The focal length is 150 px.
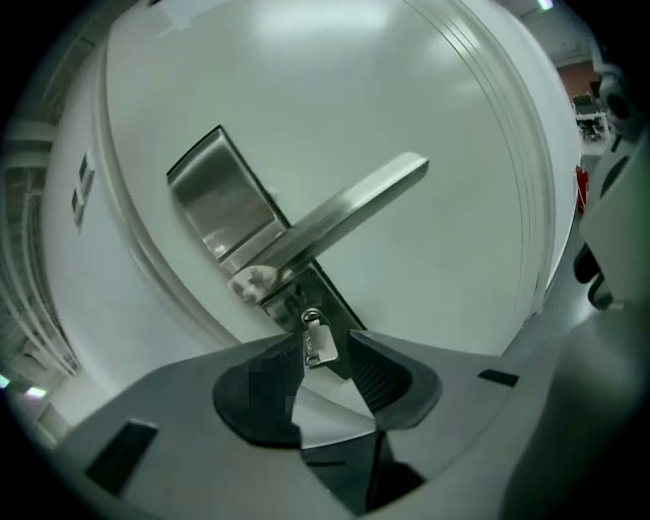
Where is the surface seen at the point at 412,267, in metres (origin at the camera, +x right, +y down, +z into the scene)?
(0.104, 0.013, 0.169)

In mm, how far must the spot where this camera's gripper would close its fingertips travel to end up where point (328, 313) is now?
40

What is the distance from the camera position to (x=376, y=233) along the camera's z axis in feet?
0.492

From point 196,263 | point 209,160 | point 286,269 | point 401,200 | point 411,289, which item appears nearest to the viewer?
point 286,269

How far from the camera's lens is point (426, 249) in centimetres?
16.6

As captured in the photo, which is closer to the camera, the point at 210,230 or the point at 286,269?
the point at 286,269

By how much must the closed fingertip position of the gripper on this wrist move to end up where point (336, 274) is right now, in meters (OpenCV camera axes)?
(0.003, -0.035, 0.045)

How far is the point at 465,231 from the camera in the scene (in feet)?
0.560

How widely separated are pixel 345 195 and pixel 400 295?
153 millimetres

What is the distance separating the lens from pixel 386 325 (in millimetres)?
185

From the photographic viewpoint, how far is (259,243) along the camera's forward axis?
0.385ft

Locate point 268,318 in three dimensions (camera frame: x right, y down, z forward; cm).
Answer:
(-5.9, 6.3, 14.5)

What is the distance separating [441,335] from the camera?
0.220 meters

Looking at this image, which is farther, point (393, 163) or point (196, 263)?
point (196, 263)

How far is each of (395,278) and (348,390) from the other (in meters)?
0.221

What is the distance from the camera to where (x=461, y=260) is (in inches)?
7.17

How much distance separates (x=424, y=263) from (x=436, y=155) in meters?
0.132

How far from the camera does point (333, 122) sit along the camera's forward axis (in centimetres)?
11.5

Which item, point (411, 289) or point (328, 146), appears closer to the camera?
point (328, 146)

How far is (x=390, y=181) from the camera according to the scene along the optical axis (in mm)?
69

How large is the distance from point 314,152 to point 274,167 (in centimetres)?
3.7

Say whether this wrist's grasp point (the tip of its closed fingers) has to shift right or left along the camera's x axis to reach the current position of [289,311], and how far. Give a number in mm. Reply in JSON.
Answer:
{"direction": "left", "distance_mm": 43}

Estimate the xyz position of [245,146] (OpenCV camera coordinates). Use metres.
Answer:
(-0.071, -0.097, 0.108)

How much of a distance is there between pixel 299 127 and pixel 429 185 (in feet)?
0.491

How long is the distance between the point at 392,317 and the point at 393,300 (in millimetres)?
27

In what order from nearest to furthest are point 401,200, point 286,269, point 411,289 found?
point 286,269 < point 401,200 < point 411,289

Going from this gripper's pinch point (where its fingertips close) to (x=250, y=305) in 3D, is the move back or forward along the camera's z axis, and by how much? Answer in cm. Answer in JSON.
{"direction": "back", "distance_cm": 2.6}
